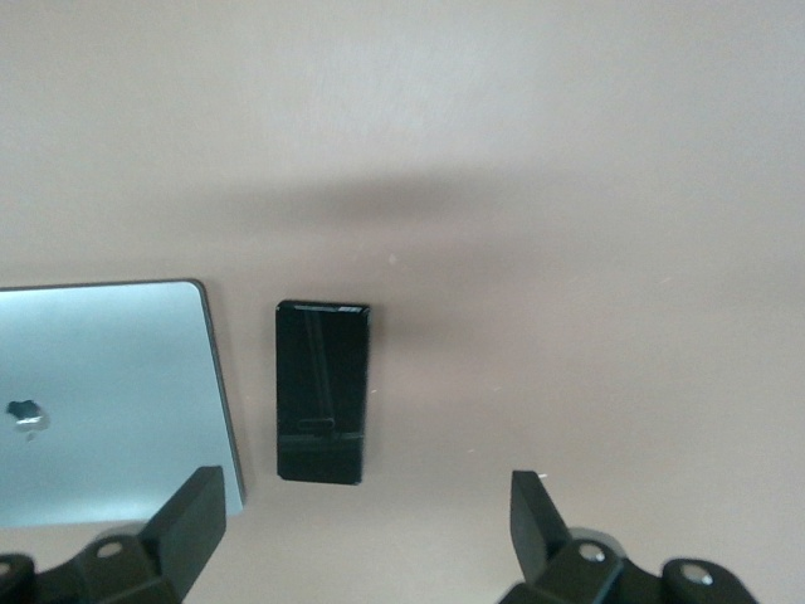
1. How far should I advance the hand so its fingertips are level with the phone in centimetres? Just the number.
22
